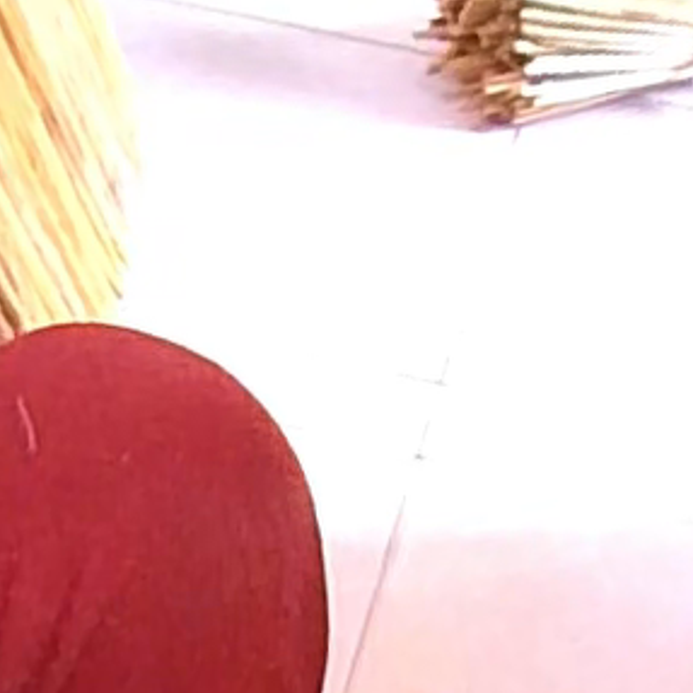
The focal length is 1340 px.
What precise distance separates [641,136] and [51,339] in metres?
1.046

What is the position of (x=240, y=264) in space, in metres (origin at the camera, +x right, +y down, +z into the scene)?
(-0.120, -0.094, 1.544)

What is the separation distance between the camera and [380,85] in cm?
144.0

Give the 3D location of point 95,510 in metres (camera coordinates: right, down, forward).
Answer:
(-0.069, 0.046, 0.379)

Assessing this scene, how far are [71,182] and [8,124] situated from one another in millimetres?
88

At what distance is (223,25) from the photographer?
1474mm

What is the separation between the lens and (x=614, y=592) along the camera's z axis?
35.49 inches

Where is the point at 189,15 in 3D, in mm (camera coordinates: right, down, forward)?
(-171, -363, 1482)

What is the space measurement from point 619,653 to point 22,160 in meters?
0.529

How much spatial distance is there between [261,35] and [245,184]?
16.6 cm

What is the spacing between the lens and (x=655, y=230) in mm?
1372

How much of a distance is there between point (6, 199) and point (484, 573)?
1.344 ft

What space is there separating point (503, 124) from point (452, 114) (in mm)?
82

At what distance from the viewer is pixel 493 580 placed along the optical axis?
90.4 cm

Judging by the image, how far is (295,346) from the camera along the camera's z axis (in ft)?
5.069

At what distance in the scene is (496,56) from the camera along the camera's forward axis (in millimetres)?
1315

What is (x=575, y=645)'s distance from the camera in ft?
2.866

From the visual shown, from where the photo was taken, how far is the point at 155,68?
1.513m
